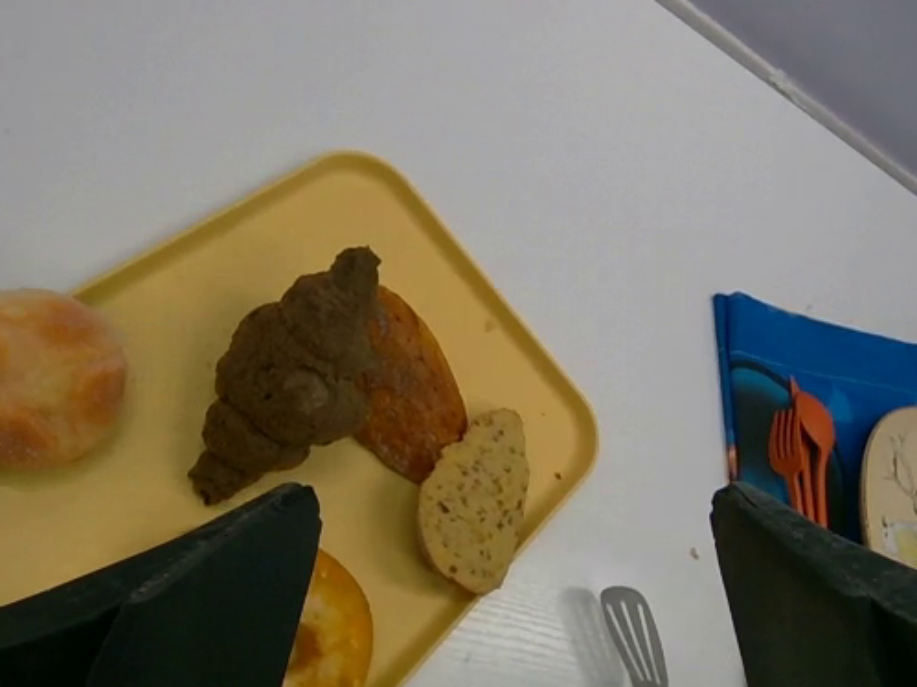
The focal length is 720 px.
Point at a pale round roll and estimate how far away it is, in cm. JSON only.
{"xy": [30, 379], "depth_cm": 25.4}
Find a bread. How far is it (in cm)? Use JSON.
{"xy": [469, 502], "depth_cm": 34.3}
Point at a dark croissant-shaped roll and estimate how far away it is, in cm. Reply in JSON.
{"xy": [291, 375], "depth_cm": 28.4}
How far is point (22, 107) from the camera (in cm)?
31.4
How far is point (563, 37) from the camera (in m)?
0.496
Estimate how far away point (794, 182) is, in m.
0.588
